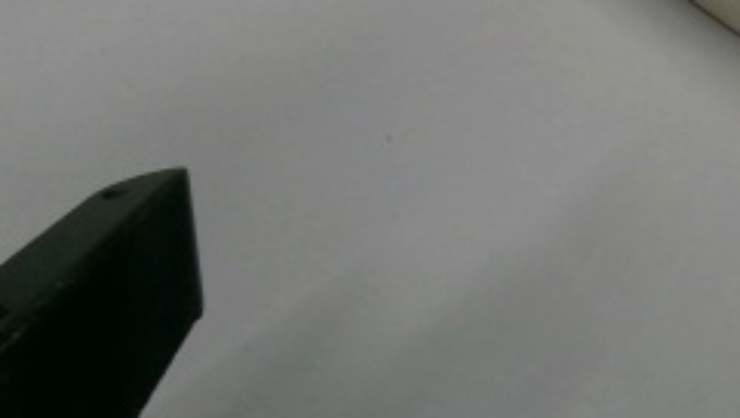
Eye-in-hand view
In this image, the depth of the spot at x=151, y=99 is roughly 6.2 in.
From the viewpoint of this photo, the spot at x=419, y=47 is 6.5 in away.
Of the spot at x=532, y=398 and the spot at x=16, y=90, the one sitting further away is the spot at x=16, y=90.
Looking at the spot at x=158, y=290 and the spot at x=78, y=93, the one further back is the spot at x=78, y=93.
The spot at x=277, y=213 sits 5.6 in from the camera.
